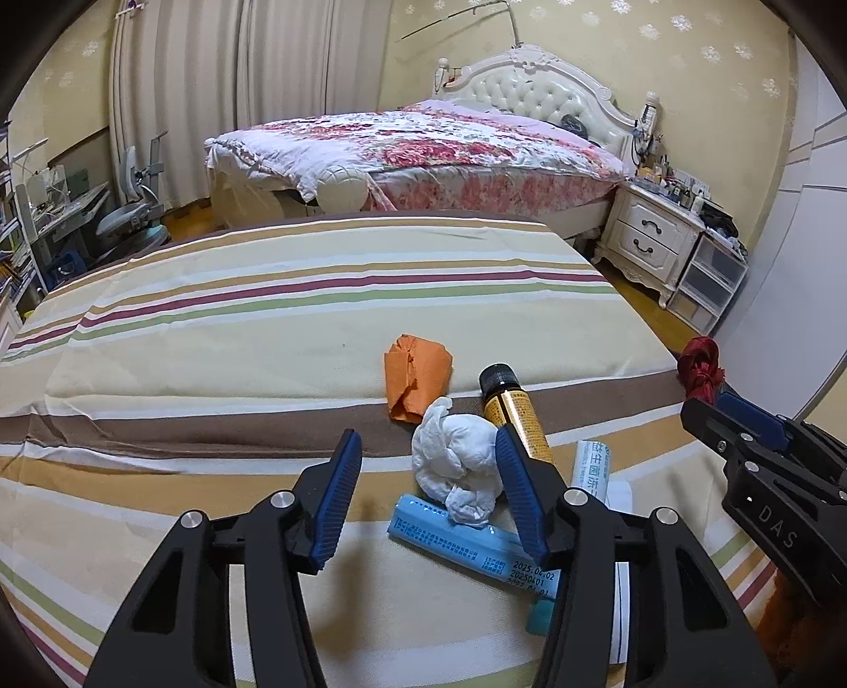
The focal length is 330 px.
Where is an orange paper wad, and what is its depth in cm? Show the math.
Position in the image: (416, 373)
Edge pixels: (384, 372), (446, 390)
Apparent size = sqrt((446 - 384)**2 + (390 - 372)**2) = 65 px
Actual size ~ 3.3 cm
Depth = focal length * actual size / apparent size = 330 * 3.3 / 65 = 16.8 cm
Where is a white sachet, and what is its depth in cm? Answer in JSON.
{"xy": [591, 466], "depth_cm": 13.2}
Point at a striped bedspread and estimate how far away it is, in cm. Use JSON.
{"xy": [265, 328], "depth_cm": 19.7}
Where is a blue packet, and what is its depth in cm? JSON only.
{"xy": [466, 545], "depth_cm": 10.8}
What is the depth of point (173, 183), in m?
1.688
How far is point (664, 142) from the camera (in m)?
1.265
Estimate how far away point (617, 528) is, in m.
0.065
